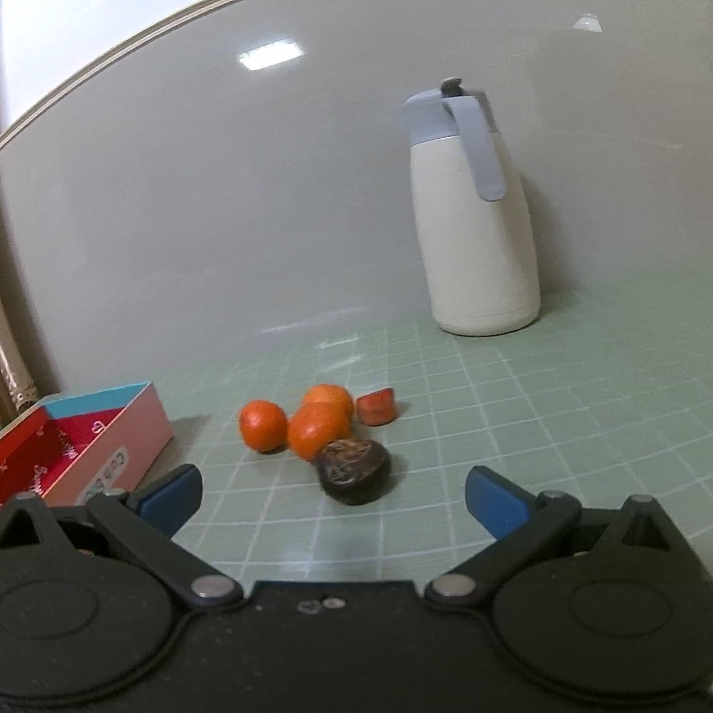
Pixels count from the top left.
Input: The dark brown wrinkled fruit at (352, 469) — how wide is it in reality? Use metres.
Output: 0.042 metres
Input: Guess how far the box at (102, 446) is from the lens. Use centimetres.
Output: 26.3 centimetres
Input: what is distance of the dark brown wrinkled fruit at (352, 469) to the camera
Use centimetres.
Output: 22.5 centimetres
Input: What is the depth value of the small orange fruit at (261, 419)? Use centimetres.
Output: 29.4 centimetres
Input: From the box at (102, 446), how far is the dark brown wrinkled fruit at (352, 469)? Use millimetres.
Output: 184 millimetres
